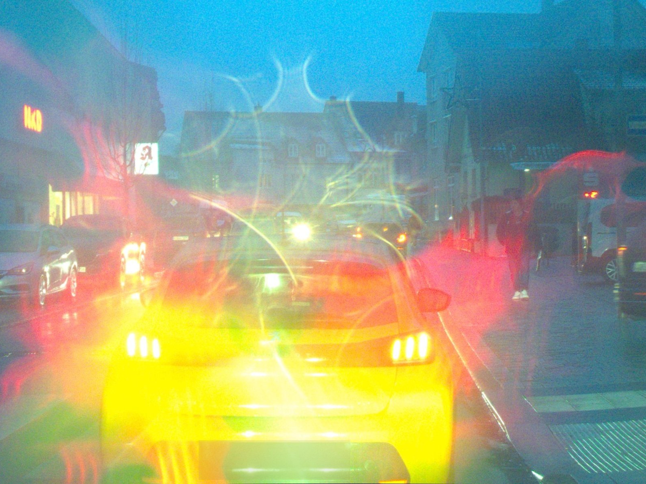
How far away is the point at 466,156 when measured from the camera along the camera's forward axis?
222 feet

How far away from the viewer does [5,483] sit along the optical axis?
26.2ft

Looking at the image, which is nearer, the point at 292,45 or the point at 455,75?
the point at 292,45

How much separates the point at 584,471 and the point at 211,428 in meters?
3.20

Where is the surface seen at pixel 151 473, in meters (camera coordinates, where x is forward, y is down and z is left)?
(6.05, 1.01, 0.75)

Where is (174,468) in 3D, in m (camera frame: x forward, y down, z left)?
(6.04, 0.98, 0.65)

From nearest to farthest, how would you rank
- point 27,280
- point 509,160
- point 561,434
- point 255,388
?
point 255,388 → point 561,434 → point 27,280 → point 509,160

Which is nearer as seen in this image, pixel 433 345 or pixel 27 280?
pixel 433 345

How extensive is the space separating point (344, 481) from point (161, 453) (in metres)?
0.81

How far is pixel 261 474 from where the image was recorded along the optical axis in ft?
19.6

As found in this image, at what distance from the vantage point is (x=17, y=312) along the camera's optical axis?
2370 centimetres

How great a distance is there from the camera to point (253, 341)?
6068mm

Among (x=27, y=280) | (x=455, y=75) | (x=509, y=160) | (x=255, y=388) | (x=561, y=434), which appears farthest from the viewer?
(x=455, y=75)

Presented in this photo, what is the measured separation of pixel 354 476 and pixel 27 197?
33487mm

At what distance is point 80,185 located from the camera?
42320 mm

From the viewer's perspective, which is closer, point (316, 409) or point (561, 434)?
point (316, 409)

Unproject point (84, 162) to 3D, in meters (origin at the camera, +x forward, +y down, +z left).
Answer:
(42.26, -2.40, 7.28)

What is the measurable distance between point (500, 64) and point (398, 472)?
59.1m

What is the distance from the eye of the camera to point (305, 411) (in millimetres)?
6044

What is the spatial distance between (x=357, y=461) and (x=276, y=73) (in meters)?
1.71

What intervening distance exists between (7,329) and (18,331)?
0.19 meters

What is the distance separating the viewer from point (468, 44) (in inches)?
2958

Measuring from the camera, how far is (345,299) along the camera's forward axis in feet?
20.2
